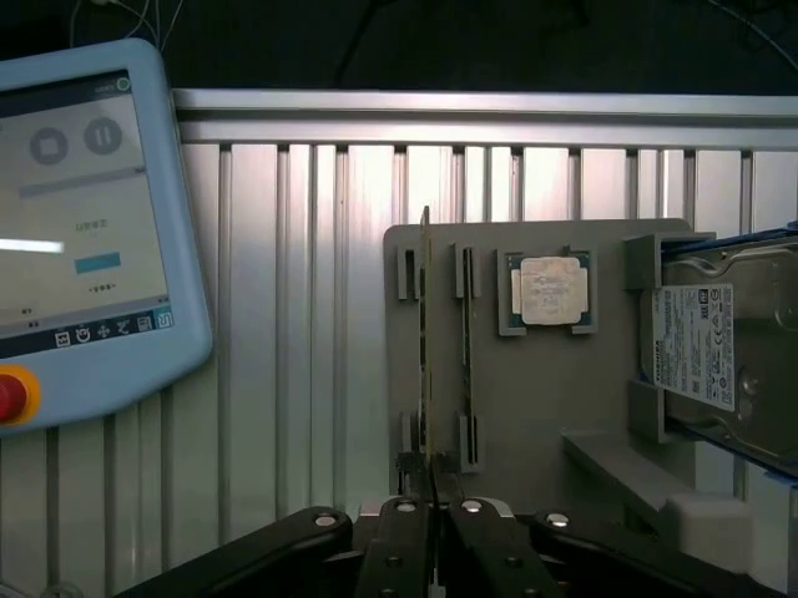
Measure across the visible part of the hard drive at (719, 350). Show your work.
Real size ≈ 10.4 cm
Edges: (719, 242), (719, 445)
Size in the image = 445 − 242 = 203 px
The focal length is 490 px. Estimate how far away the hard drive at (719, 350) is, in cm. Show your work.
Distance = focal length × real size ÷ size in the image = 490 × 10.4 ÷ 203 = 25.1 cm
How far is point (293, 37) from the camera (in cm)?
117.2
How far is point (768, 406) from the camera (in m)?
0.211
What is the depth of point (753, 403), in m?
0.219
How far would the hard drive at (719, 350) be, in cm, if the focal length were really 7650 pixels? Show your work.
Distance = focal length × real size ÷ size in the image = 7650 × 10.4 ÷ 203 = 391.9 cm
